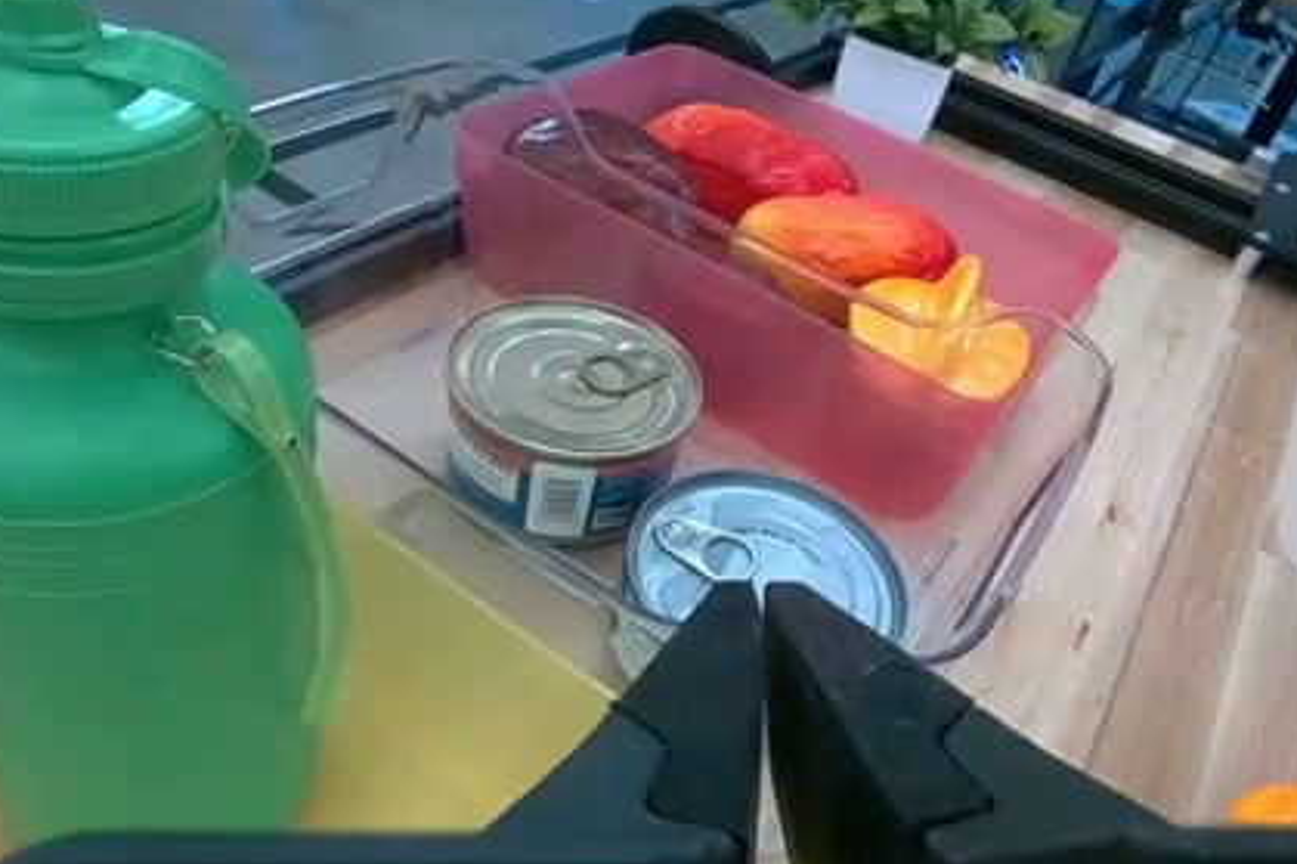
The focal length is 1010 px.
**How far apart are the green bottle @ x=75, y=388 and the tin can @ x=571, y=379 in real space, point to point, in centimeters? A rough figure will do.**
About 20 centimeters.

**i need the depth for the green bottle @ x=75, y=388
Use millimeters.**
About 153 millimeters.

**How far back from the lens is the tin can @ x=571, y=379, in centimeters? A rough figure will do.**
About 34 centimeters.

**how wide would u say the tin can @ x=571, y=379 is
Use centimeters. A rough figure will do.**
About 8 centimeters.

